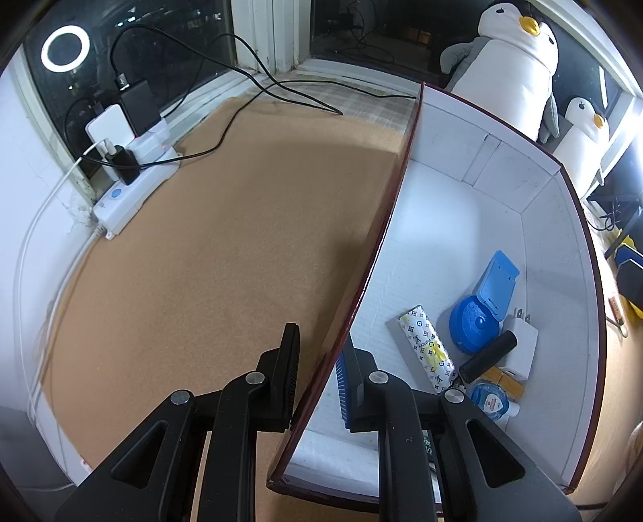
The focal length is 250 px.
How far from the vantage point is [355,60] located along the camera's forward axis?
14.54 inches

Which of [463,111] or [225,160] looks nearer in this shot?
[463,111]

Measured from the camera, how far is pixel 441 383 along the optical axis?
5.86 inches

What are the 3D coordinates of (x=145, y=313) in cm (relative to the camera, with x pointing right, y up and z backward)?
(-14.7, -4.0, -17.2)

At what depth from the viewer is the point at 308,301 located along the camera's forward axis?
18.5cm

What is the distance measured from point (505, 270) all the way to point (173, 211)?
13.49 inches

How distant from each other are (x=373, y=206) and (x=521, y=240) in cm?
19.4

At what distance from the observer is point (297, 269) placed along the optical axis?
0.642 feet

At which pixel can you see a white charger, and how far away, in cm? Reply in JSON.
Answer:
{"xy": [522, 346], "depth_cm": 14.6}

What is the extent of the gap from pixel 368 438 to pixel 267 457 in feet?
0.236

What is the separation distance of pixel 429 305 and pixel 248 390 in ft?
0.527

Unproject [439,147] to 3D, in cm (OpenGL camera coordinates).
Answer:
(13.9, 13.7, -23.3)

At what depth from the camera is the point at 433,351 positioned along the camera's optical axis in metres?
0.158

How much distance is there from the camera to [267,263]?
0.647ft

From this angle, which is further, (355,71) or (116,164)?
(355,71)

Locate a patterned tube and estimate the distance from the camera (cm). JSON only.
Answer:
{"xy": [421, 348], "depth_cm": 16.0}

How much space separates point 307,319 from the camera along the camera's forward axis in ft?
0.587

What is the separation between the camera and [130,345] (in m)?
0.158

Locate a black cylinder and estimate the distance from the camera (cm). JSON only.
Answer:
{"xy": [487, 357], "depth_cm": 14.3}

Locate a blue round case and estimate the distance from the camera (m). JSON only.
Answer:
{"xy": [471, 326], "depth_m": 0.163}

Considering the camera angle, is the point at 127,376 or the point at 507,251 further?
the point at 507,251

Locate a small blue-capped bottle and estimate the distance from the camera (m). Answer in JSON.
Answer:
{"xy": [493, 399], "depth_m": 0.132}
